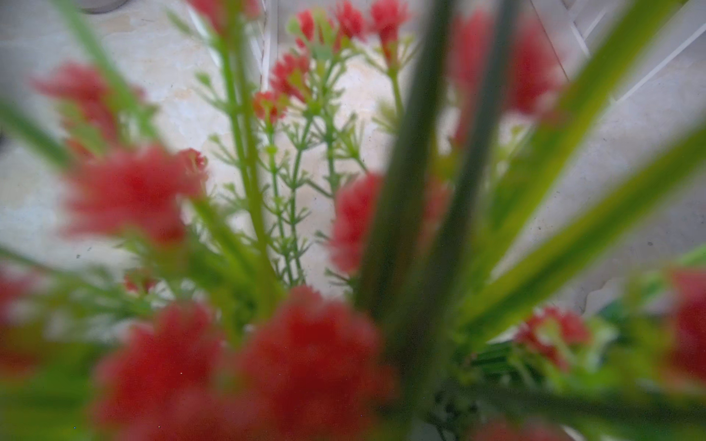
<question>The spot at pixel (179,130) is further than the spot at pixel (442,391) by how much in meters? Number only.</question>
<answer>0.130</answer>
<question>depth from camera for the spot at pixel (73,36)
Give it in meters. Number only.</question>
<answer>0.232</answer>
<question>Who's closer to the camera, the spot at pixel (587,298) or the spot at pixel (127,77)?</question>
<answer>spot at pixel (587,298)</answer>
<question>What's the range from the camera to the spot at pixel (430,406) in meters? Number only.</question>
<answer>0.077</answer>
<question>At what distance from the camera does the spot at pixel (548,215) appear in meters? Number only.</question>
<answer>0.186</answer>
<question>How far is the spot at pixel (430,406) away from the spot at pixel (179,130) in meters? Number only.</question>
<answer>0.249</answer>
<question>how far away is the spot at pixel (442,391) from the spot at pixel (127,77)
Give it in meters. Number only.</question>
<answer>0.326</answer>
